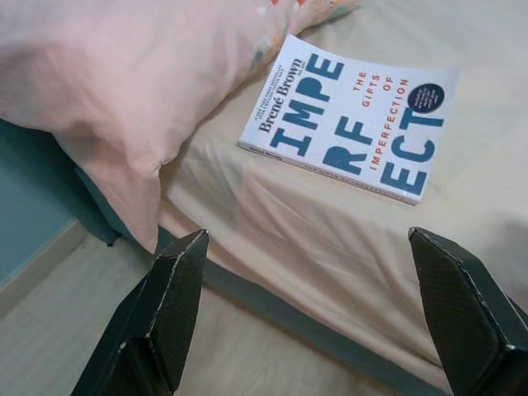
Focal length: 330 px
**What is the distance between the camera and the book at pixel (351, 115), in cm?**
Approx. 35.6 centimeters

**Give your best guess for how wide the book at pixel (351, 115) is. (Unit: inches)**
Approx. 7.6 inches

